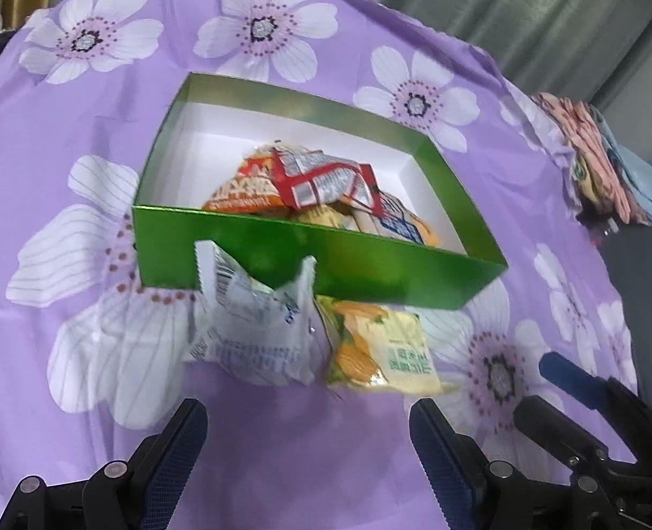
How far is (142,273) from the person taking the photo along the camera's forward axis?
175mm

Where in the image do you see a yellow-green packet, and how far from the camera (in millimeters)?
(382, 355), 191 millimeters

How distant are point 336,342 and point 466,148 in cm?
52.1

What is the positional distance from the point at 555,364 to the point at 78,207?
34.3 centimetres

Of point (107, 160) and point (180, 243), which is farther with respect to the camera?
point (107, 160)

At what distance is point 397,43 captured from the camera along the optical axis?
0.476 meters

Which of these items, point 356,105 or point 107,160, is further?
point 356,105

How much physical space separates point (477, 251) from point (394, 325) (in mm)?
120

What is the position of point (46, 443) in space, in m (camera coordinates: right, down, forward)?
(-0.142, 0.084, 0.102)

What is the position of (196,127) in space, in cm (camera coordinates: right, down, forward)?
(-12.9, -14.5, 30.0)

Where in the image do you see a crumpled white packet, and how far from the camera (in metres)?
(254,335), 0.152 metres

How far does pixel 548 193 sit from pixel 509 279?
413 mm

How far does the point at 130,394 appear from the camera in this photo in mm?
142

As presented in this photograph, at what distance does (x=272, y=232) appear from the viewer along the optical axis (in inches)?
6.69

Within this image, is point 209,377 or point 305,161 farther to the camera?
point 305,161

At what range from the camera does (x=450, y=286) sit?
24.9 cm

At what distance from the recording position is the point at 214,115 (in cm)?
29.4

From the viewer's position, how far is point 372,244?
0.629ft

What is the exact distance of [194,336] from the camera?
175 millimetres

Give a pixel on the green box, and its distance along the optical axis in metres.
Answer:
(384, 272), 0.218 metres
